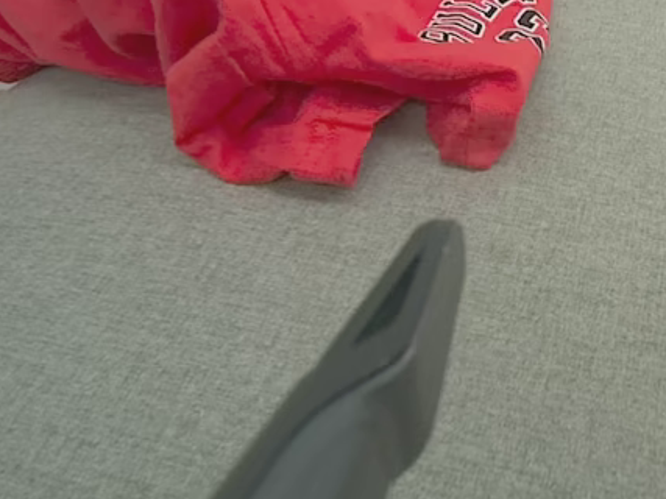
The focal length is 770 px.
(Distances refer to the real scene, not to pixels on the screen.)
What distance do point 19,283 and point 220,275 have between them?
2.22 inches

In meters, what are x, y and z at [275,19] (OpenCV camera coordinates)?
(-0.017, -0.073, 0.253)

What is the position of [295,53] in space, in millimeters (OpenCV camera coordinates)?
(-11, -63, 256)

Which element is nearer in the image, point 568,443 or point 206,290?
point 568,443

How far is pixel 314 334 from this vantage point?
0.746 ft

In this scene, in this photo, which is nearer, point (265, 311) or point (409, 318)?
point (409, 318)

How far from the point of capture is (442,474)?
7.73 inches

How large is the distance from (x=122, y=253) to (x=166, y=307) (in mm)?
28

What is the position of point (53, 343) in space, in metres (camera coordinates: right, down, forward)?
(-0.072, 0.025, 0.241)

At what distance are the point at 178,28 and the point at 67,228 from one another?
7.1cm

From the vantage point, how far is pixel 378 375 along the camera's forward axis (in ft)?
0.272

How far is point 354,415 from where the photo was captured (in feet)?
0.261

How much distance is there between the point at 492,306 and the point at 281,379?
2.38 inches

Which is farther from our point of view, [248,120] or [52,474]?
[248,120]

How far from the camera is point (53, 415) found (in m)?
0.226

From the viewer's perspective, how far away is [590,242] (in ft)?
0.770

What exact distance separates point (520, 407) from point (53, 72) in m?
0.244

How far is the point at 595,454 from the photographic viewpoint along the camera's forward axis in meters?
0.191

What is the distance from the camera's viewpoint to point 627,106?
0.921 feet

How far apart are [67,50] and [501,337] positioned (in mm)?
194

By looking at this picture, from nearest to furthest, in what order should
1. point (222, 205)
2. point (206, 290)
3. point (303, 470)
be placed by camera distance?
point (303, 470) < point (206, 290) < point (222, 205)

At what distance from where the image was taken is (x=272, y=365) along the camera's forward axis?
0.733 ft

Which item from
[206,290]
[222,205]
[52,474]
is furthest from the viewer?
[222,205]
